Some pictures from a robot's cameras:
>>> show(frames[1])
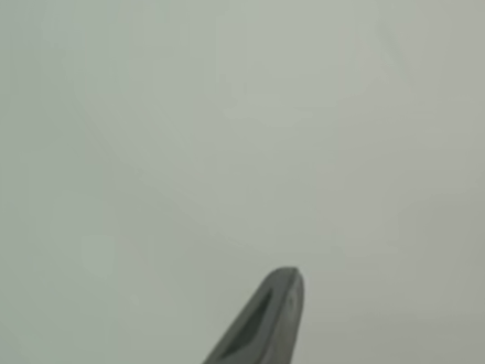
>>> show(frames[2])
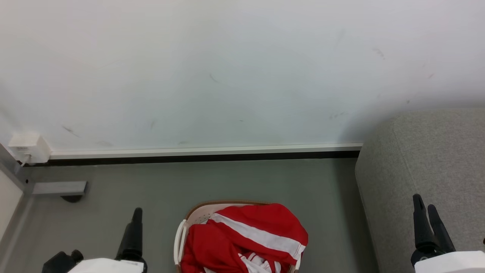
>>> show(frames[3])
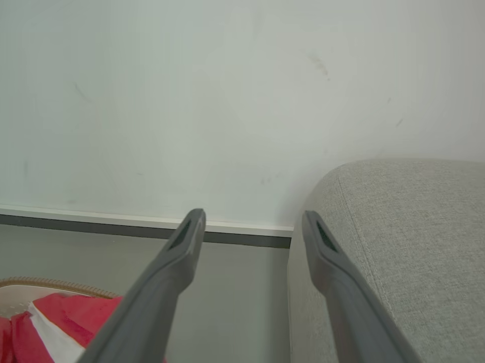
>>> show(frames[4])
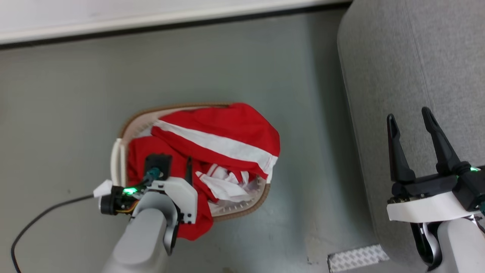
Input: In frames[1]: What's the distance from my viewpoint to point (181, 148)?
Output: approx. 62.4 cm
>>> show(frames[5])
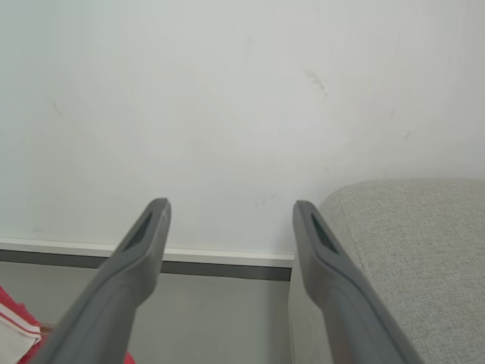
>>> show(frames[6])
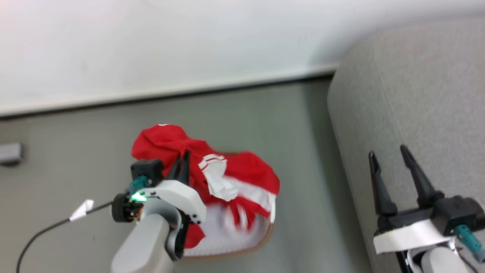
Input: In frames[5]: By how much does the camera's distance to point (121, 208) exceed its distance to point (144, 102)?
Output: approx. 11.4 cm
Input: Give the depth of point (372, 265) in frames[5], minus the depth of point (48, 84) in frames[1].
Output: -33.3 cm
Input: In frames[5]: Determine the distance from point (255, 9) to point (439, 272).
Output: approx. 39.8 cm
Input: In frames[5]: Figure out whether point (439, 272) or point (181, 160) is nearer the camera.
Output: point (439, 272)
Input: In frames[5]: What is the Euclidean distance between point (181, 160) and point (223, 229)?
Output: approx. 17.4 cm
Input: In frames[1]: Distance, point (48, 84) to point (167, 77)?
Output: approx. 12.1 cm
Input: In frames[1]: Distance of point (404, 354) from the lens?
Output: approx. 67.8 cm
